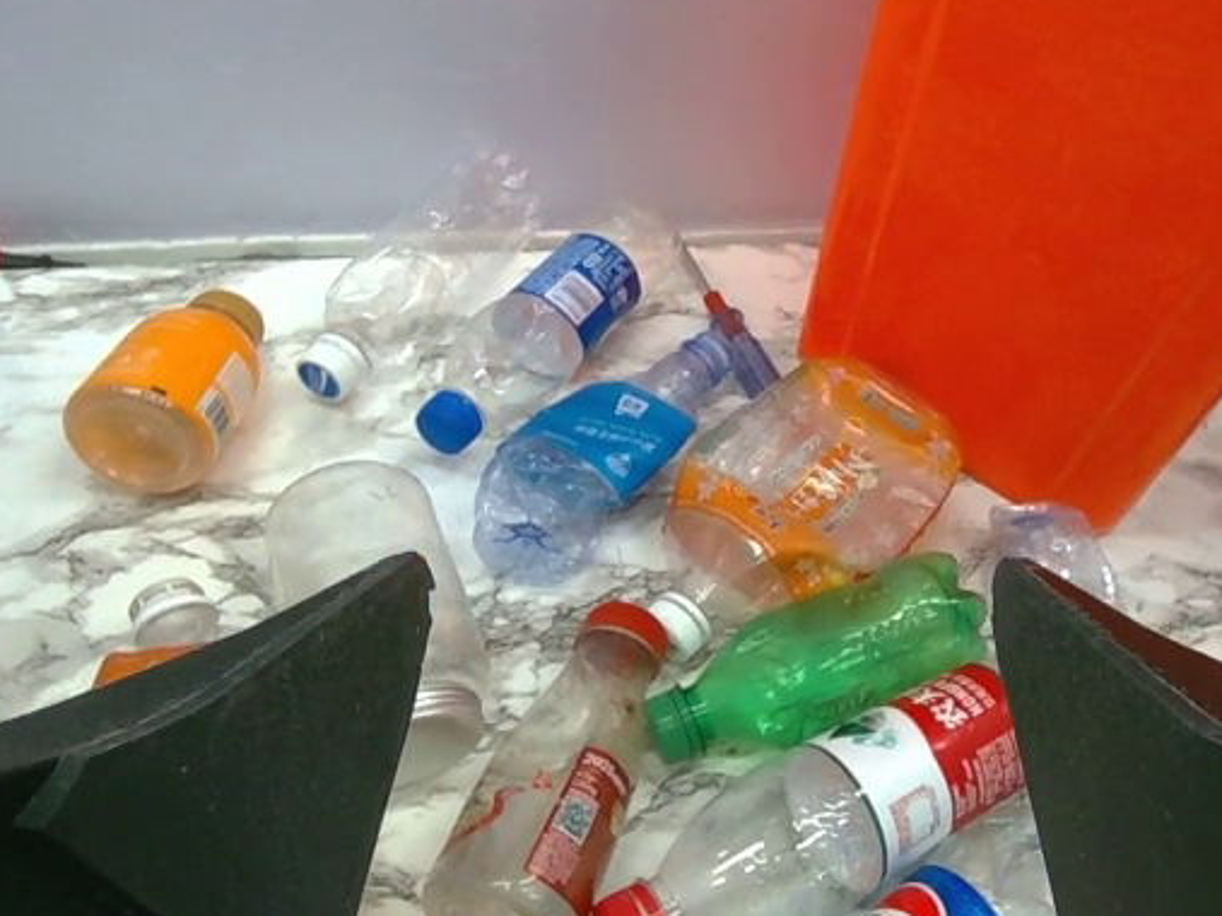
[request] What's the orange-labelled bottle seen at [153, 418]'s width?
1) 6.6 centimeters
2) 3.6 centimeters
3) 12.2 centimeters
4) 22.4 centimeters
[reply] 1
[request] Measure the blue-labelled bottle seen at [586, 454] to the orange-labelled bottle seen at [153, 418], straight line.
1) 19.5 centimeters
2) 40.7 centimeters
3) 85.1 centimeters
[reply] 1
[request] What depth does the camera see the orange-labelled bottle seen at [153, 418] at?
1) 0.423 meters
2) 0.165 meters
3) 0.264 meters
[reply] 1
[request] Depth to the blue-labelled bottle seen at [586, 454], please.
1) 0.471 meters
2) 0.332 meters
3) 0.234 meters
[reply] 1
